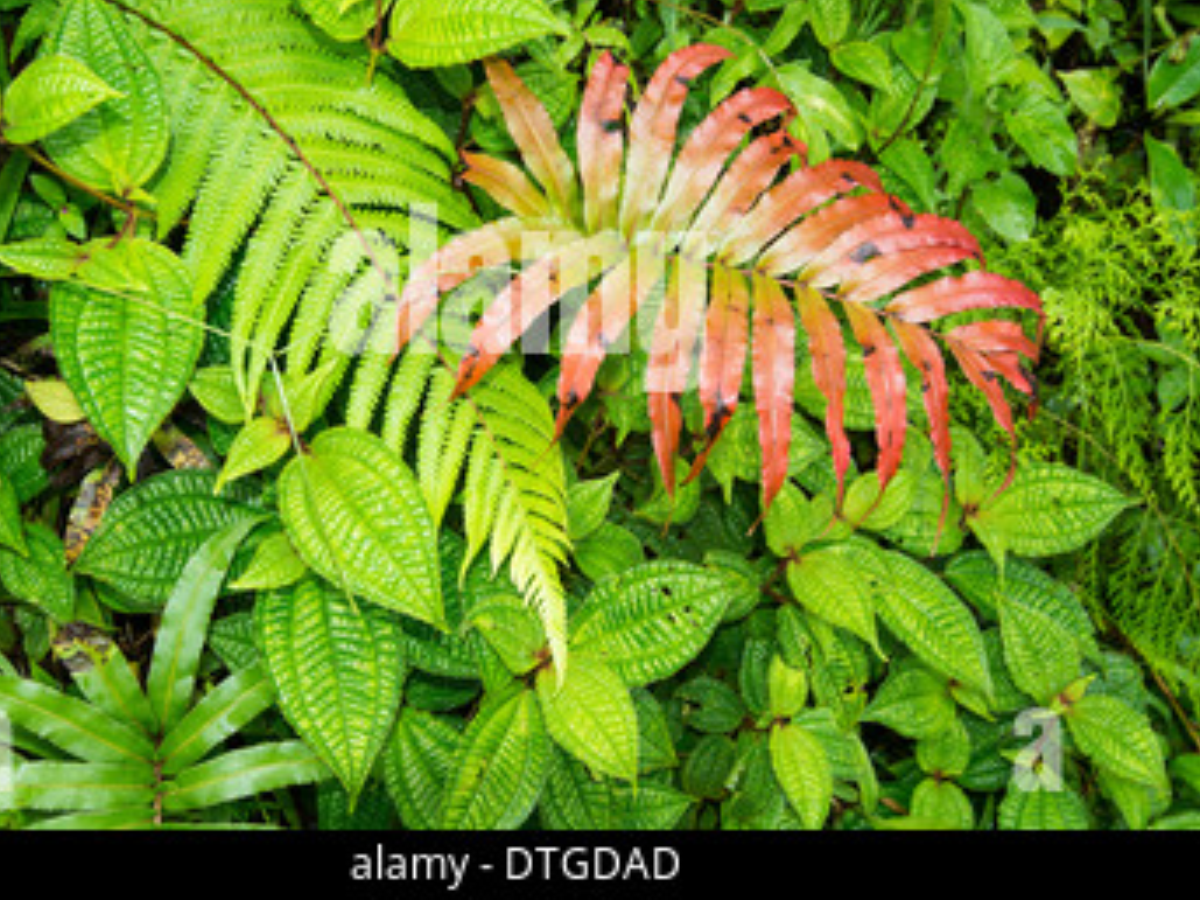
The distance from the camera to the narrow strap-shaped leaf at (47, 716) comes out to 785 millimeters.
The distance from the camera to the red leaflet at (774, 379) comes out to 720 millimeters.
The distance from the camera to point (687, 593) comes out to 821 millimeters.
